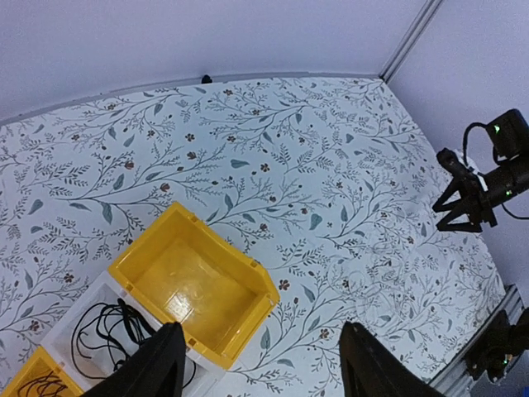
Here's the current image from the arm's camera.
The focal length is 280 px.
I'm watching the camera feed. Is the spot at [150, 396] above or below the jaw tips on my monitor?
below
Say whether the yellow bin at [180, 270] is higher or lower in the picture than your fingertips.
higher
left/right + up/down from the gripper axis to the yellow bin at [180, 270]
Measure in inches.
4.4 in left, 6.5 in down
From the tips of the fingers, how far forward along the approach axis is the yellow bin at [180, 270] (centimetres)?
22.3 cm
